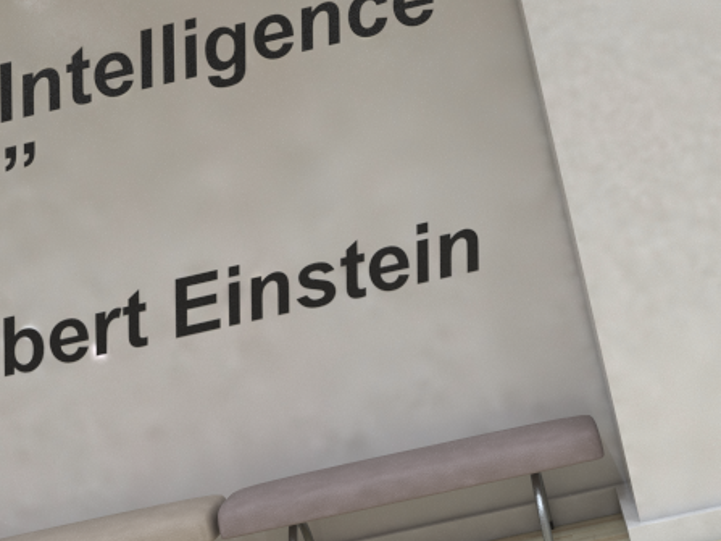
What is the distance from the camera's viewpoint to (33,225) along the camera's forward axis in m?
7.36

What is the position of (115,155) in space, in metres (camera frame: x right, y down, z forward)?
(-1.24, -0.58, 7.29)

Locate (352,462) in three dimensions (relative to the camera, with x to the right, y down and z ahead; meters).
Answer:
(-0.04, 0.93, 7.01)

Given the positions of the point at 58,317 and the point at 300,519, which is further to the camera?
the point at 58,317

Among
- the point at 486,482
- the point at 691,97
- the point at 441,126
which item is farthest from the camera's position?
the point at 441,126

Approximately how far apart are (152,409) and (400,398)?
4.14 feet

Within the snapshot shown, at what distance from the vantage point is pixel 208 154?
7.24m

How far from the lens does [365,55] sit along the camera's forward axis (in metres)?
7.11

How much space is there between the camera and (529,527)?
23.3ft

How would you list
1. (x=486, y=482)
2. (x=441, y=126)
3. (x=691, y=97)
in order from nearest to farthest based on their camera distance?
(x=691, y=97), (x=486, y=482), (x=441, y=126)

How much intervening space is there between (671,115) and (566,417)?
162cm

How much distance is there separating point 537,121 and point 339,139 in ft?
3.26

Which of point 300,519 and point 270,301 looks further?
point 270,301

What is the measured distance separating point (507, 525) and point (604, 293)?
1.51 m

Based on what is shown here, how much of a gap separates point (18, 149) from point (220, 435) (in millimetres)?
1775

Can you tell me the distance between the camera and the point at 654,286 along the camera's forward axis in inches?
243

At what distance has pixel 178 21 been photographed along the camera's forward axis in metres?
7.21

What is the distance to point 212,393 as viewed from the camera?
7307 mm

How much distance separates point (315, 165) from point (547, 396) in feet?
5.36

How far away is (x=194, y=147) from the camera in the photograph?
23.8 ft

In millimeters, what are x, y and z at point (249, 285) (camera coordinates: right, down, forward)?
(-557, 71, 7251)

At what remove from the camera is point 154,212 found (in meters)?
7.29
